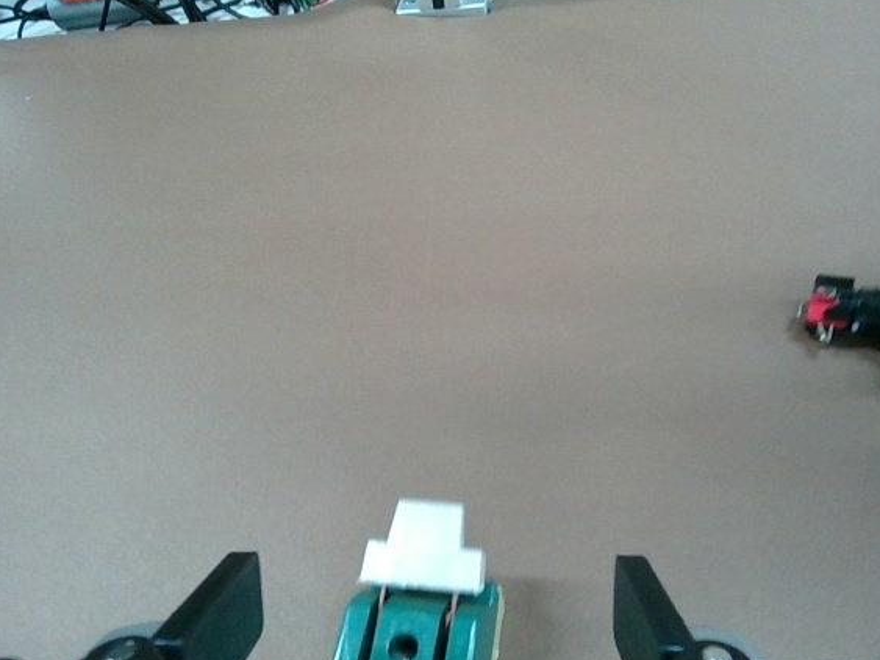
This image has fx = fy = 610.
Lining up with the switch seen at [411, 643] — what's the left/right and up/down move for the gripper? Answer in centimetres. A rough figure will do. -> left: 1 centimetre, down: 2 centimetres
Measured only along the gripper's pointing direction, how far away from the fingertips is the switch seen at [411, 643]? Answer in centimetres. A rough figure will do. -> 1 centimetre
